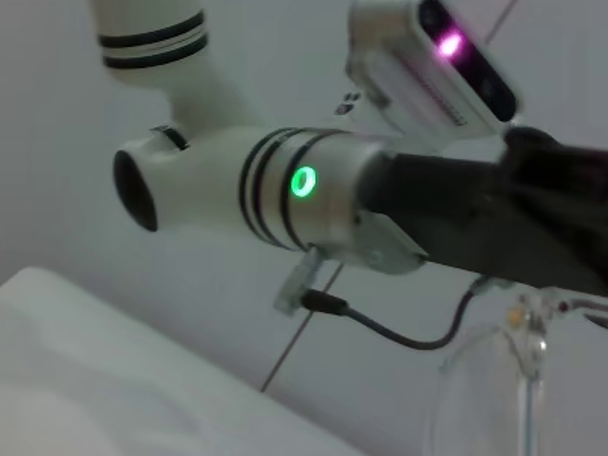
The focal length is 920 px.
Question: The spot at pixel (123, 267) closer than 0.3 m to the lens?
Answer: no

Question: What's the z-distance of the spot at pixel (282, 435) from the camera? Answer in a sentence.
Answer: That's 0.720 m.

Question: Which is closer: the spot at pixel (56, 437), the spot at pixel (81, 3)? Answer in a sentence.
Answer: The spot at pixel (56, 437) is closer to the camera.

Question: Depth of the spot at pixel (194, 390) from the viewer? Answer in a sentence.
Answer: I'd estimate 0.694 m.

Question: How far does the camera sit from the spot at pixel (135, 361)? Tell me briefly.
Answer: Maybe 0.673 m.

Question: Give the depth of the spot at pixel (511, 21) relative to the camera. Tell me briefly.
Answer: Roughly 0.719 m from the viewpoint.

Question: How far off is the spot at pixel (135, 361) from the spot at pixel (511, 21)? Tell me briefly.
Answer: Somewhere around 0.387 m.

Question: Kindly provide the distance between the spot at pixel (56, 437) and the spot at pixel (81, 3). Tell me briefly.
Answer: About 0.370 m, straight-line.

